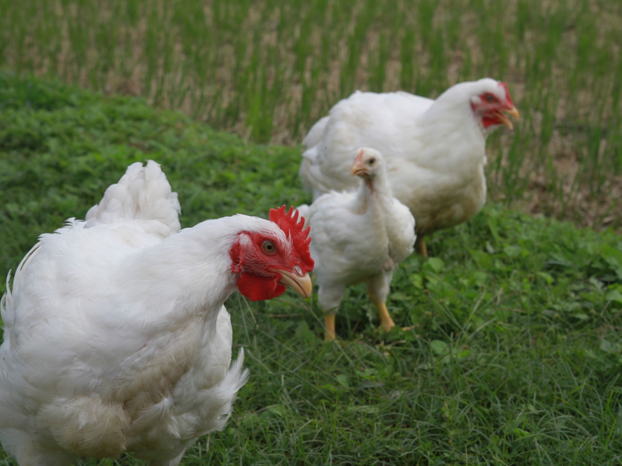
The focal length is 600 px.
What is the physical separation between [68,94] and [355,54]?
3362 millimetres

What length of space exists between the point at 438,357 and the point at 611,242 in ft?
6.72

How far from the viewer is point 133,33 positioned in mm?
8778

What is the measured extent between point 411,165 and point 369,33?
4953mm

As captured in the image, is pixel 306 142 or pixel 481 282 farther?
pixel 306 142

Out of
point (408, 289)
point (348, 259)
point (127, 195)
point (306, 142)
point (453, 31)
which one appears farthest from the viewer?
point (453, 31)

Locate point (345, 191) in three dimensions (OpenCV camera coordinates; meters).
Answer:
(0.25, -0.30, 4.36)

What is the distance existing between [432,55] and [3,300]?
602cm

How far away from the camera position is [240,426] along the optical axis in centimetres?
305

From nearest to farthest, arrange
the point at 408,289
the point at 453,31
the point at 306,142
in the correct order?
the point at 408,289
the point at 306,142
the point at 453,31

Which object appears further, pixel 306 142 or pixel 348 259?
pixel 306 142

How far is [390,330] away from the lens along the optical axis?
384cm

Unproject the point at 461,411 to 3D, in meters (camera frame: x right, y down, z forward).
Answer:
(0.77, 0.91, 3.05)

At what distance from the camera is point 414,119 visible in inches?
178

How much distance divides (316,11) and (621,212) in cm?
511

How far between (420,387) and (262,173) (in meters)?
2.97

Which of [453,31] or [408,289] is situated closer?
[408,289]

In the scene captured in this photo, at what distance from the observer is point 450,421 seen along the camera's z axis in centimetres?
300

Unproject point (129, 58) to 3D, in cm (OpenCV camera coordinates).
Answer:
(-236, -228, 790)

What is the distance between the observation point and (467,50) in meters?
7.03

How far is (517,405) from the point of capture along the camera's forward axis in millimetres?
3093

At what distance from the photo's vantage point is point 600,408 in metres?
3.01

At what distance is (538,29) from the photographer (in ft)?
27.1
